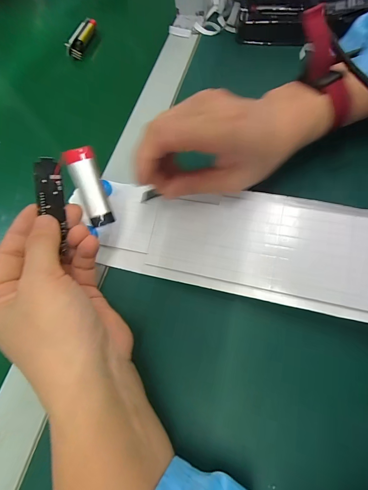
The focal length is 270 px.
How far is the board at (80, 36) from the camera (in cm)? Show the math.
Edges: (92, 18), (71, 57)
Physical size ≈ 6.0 cm
Apparent size = √((92 - 71)² + (57 - 18)²) = 44 px
Distance from the camera = focal length · physical size / apparent size = 270 · 6.0 / 44 = 36.8 cm
